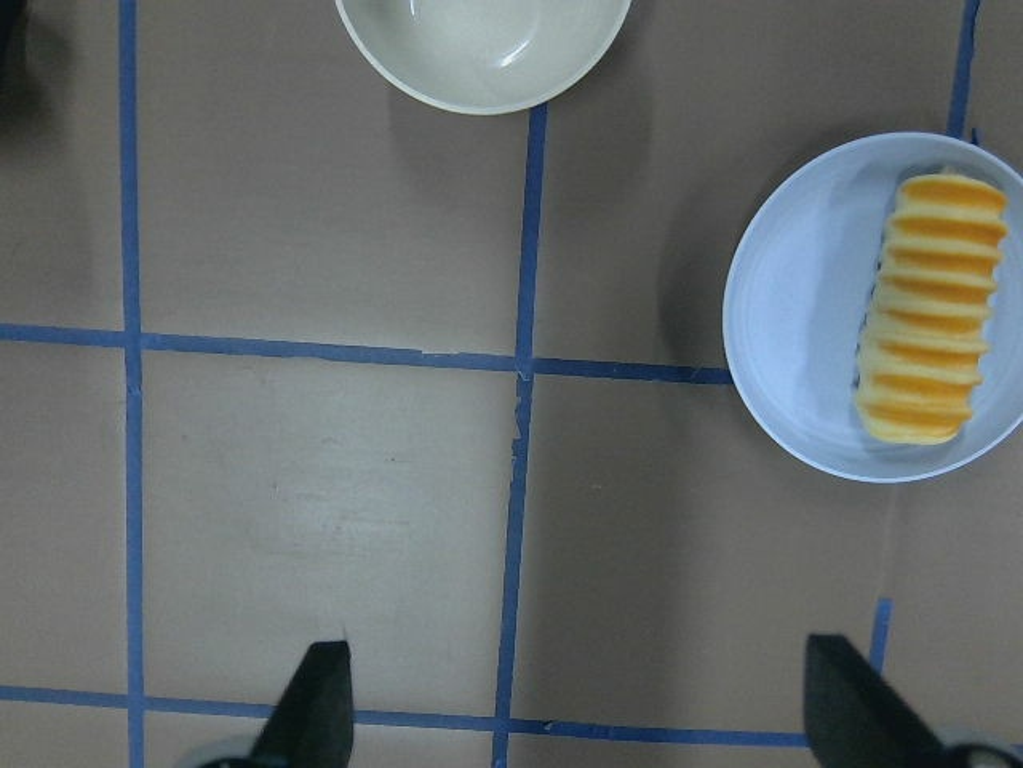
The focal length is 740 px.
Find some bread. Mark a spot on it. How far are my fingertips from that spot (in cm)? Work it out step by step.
Where the fingertips would meet: pixel (573, 653), depth ≈ 16.0 cm
Bread: pixel (921, 343), depth ≈ 40.8 cm
Ahead = object depth − fingertip depth = 40.8 − 16.0 = 24.8 cm
Right of the fingertips ≈ 21.1 cm
Down from the fingertips ≈ -8.2 cm
Distance = √(ahead² + right² + down²) = √(24.8² + 21.1² + (-8.2)²) = 33.6 cm
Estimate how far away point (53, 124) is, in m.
0.431
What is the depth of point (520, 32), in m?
0.413
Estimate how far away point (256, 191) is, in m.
0.437
